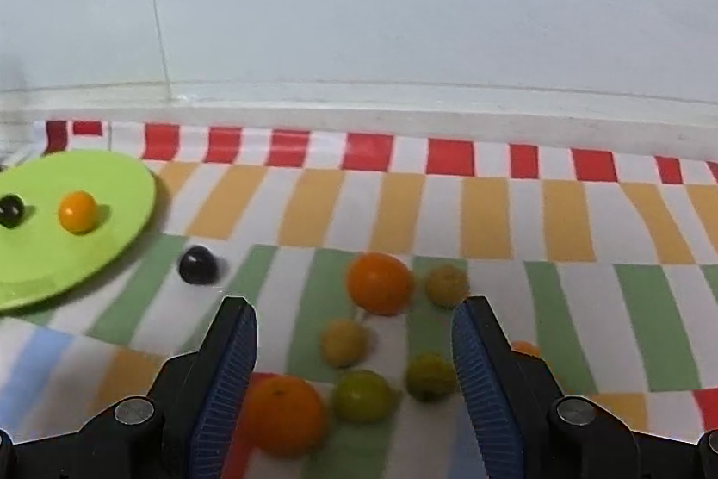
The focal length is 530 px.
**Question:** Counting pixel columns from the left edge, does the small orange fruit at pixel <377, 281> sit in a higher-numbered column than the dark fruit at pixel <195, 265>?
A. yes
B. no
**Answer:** A

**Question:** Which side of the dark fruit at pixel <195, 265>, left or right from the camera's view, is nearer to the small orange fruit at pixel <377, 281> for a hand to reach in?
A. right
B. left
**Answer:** A

